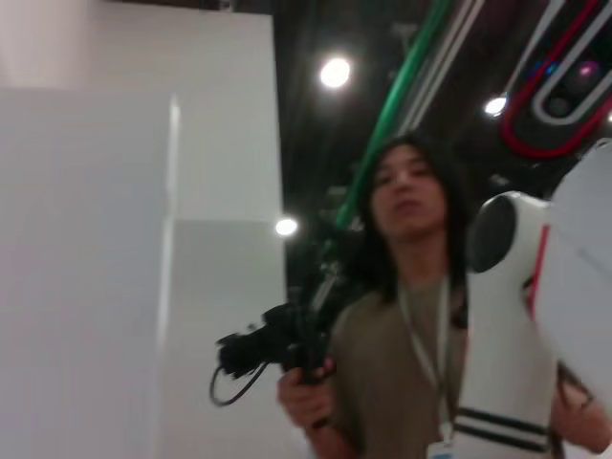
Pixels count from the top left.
[request] What's the distance from my viewpoint to the person at column 402, row 315? Answer in a sentence.
[reply] The camera is 1.01 meters from the person at column 402, row 315.
[request] Estimate the camera's range to the point at column 398, row 85. Answer in a sentence.
[reply] That's 3.41 meters.
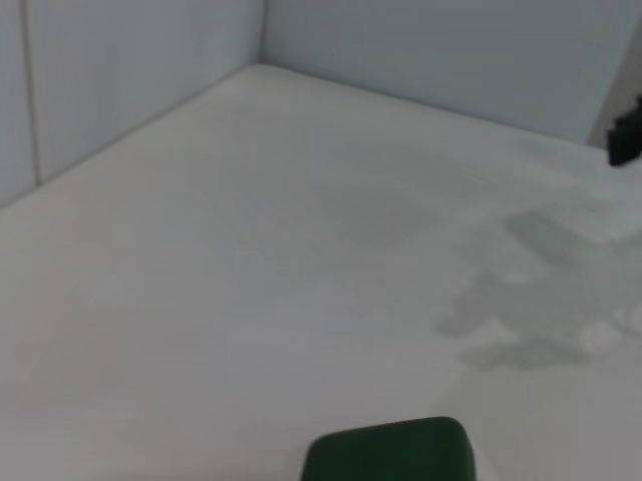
[request] What's the distance from my viewpoint to the point at column 36, row 271? Answer in a sentence.
[reply] The camera is 0.36 meters from the point at column 36, row 271.
[request] Estimate the camera's range to the point at column 202, row 29. Answer in a sentence.
[reply] That's 0.58 meters.
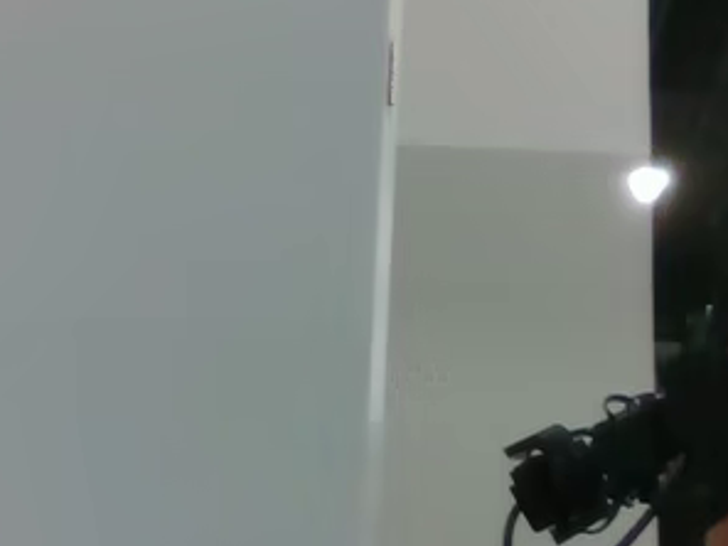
[request] What's the distance from my viewpoint to the point at column 197, row 200? Answer in a sentence.
[reply] The camera is 0.86 meters from the point at column 197, row 200.
[request] Estimate the camera's range to the point at column 628, row 370. Answer in a sentence.
[reply] That's 1.88 meters.
